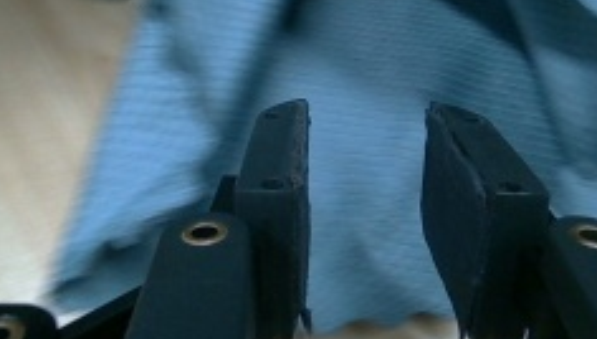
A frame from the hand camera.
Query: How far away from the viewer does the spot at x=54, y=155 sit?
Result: Around 6.6 inches
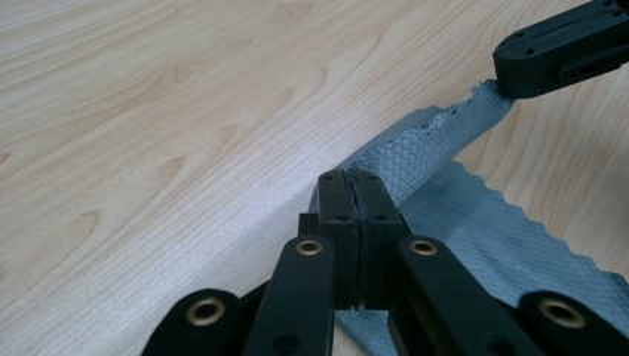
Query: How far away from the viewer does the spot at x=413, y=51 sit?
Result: Around 9.9 inches
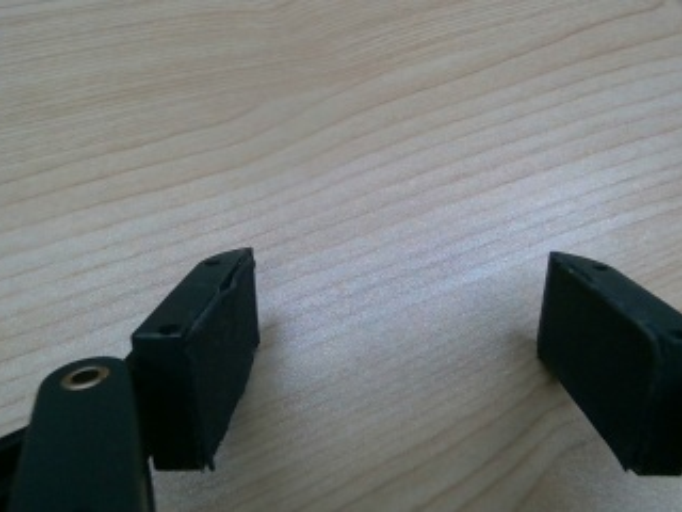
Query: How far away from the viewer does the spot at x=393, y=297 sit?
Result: Around 4.4 inches
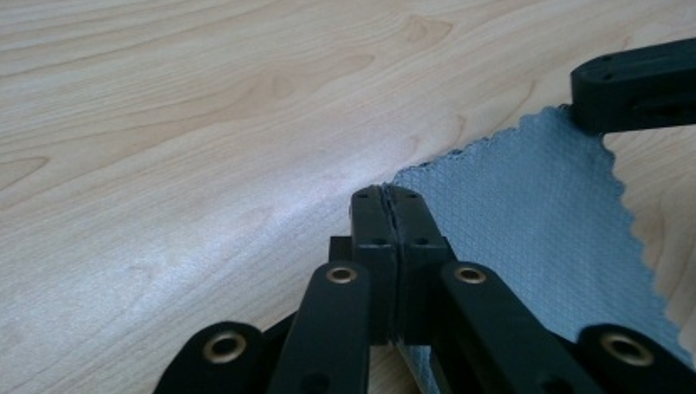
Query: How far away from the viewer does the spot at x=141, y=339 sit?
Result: Around 4.9 inches
